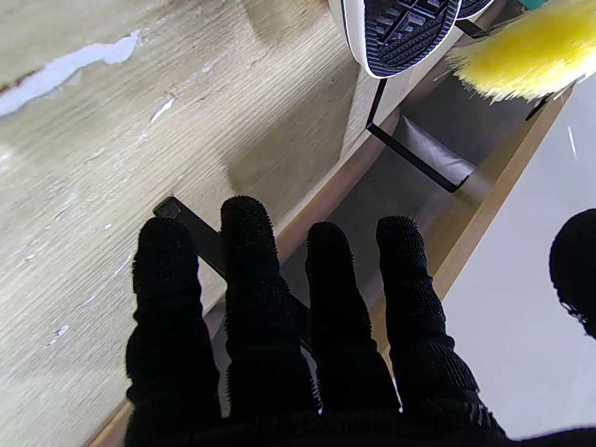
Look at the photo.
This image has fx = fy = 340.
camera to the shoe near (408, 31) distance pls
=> 168 millimetres
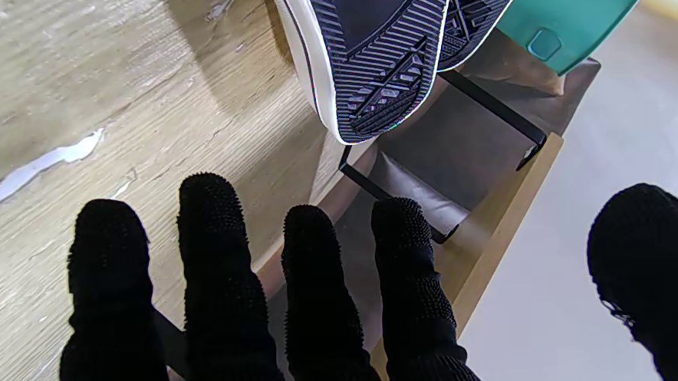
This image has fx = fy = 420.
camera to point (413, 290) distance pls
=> 117 millimetres
